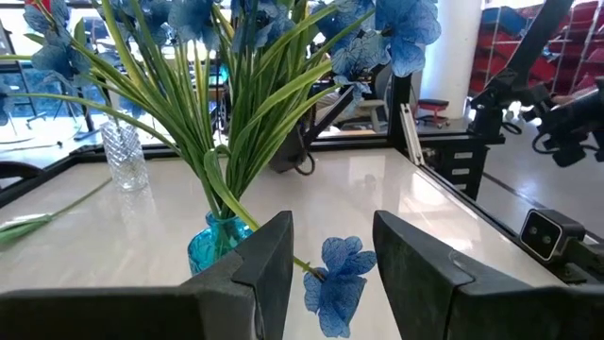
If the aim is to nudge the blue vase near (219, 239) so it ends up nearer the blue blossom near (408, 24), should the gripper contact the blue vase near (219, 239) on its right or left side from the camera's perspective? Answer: Left.
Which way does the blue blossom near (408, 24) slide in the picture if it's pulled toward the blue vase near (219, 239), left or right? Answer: Left.
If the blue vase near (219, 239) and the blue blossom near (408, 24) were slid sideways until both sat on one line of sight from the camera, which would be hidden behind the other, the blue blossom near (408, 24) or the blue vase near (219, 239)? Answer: The blue vase.
